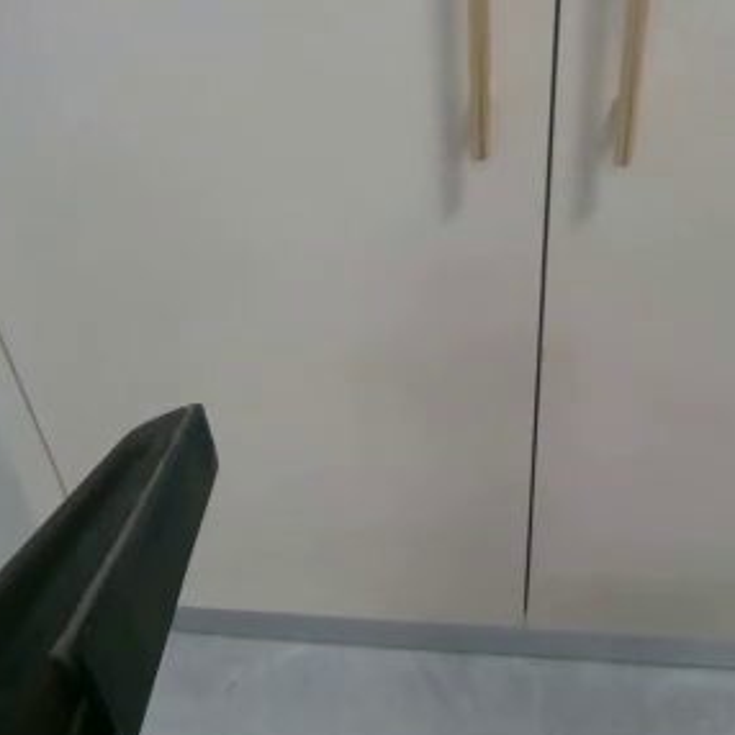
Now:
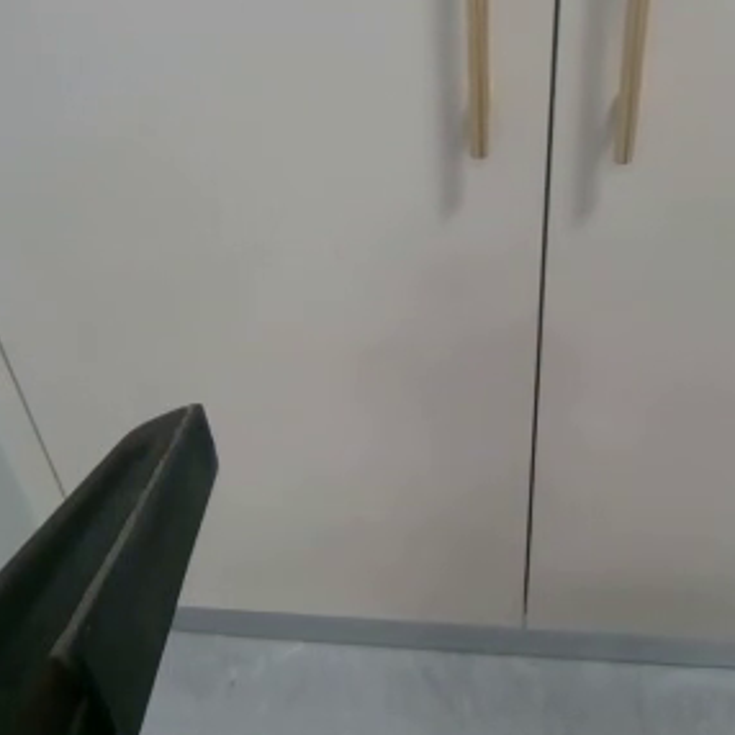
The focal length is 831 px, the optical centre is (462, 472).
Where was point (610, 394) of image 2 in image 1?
[610, 396]
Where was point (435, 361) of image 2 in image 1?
[436, 362]
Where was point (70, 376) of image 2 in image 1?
[72, 378]
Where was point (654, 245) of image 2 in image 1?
[653, 247]
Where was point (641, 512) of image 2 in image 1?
[641, 513]
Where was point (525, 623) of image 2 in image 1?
[526, 624]
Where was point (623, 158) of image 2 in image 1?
[623, 160]
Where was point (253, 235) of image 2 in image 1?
[254, 237]
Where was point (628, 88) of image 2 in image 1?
[628, 92]
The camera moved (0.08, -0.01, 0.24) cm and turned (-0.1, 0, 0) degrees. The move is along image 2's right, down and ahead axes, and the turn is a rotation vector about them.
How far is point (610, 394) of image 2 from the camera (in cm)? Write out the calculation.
Same point in image 1: (610, 396)
Lens distortion: small
Corrected for the turn = (610, 396) rotated by (0.1, 0, 0) degrees = (610, 395)
Parallax in y = 395 − 394 = 1 px, too small to triangulate
Depth by eye ≈ 59.7 cm
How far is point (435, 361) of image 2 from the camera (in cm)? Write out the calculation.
Same point in image 1: (436, 362)
Lens distortion: small
Corrected for the turn = (436, 362) rotated by (0.1, 0, 0) degrees = (436, 361)
Parallax in x = 436 − 435 = 1 px, too small to triangulate
Depth by eye ≈ 59.1 cm
